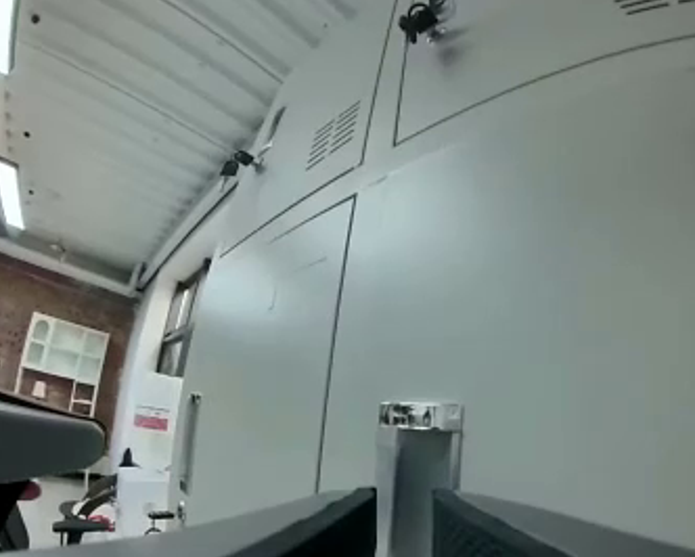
1. Tell me the distance from the viewpoint to the spot at pixel x=509, y=304. Roughly is fine. Spell it out.
Five inches.
2. More than 10 inches between the camera and the spot at pixel x=451, y=271?
No.
3. what is distance of the spot at pixel x=432, y=237 to the camera
Roughly is fine. Spell it out.
Six inches.
4. Which is closest to the camera between the spot at pixel x=174, y=243 and the spot at pixel x=220, y=252?
The spot at pixel x=220, y=252.
5. What distance separates the spot at pixel x=158, y=218 from the camera? Roughly is fine. Spell it out.
One hundred seventeen inches.
6. how far away is the spot at pixel x=444, y=181 from the camera in this shot
Roughly is fine. Spell it out.
Seven inches.
